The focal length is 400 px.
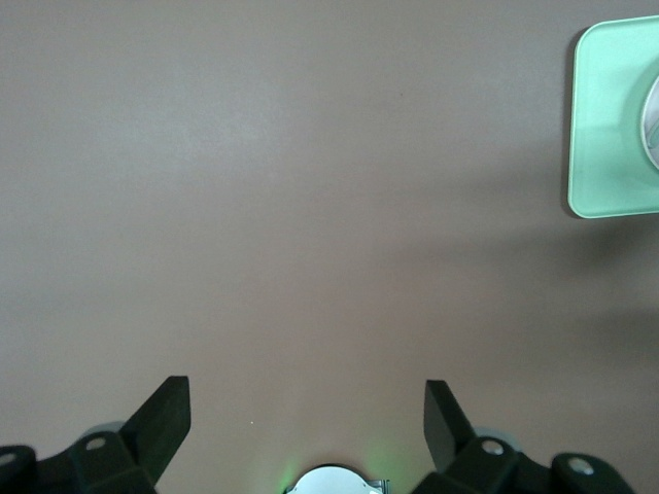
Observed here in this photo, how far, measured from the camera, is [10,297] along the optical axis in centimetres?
65.6

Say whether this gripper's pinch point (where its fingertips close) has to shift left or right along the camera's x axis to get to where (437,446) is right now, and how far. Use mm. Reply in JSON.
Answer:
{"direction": "right", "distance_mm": 45}

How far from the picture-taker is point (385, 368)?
2.185 feet

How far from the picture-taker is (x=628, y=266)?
0.61m

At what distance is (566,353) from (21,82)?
93.5 centimetres

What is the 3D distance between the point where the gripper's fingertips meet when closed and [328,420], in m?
0.58

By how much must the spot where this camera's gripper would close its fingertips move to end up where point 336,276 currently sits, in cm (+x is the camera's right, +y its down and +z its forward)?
(1.6, -2.3, 46.7)

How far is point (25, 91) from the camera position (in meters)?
0.58

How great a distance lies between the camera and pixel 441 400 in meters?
0.13

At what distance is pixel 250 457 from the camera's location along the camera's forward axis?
28.21 inches

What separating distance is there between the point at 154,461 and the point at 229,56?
560 mm

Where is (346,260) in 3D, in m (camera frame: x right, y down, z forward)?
(0.021, 0.015, 0.624)

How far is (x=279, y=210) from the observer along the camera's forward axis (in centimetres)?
60.9

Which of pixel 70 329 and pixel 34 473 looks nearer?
pixel 34 473

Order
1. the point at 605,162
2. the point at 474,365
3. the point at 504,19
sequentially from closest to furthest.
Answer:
1. the point at 504,19
2. the point at 605,162
3. the point at 474,365

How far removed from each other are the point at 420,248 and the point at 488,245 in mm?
104

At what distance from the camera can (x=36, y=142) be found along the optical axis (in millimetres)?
595

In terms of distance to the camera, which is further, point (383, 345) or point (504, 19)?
point (383, 345)

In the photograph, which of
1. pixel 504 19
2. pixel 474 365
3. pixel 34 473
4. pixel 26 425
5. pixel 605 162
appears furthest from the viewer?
pixel 26 425

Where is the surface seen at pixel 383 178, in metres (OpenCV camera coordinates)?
(0.075, -0.108, 0.594)

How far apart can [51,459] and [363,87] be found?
55.3 cm

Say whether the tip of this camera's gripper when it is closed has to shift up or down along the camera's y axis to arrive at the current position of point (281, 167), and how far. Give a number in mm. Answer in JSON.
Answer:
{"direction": "up", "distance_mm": 187}

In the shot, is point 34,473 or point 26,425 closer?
point 34,473

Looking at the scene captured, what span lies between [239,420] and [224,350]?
13.6 cm

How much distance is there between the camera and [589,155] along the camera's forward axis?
574 mm

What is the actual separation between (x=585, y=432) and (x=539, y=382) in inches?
5.18

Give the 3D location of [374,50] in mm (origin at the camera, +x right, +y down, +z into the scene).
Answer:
(58, -279, 552)
